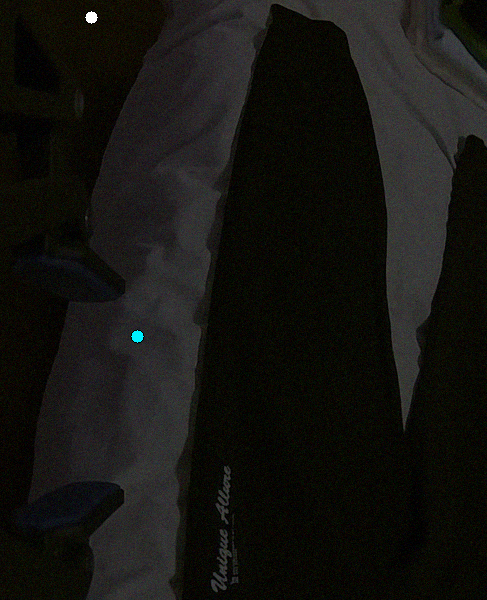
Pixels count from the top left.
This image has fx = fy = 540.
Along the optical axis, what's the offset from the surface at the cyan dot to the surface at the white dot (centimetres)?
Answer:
Around 78.3 centimeters
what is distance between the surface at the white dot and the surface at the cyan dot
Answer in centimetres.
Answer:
Around 116.1 centimeters
